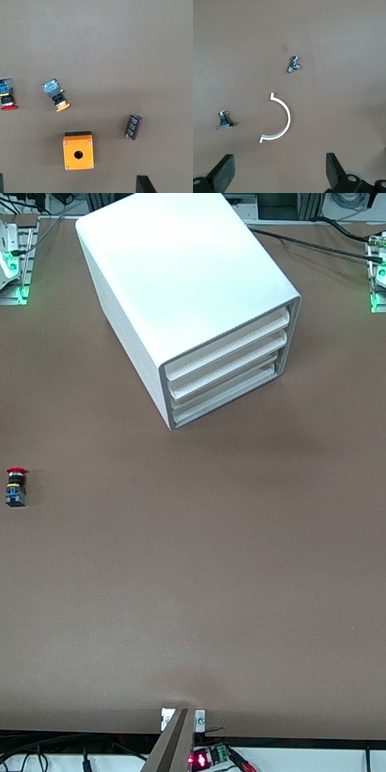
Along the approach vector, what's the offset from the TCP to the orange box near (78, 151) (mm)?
397 mm
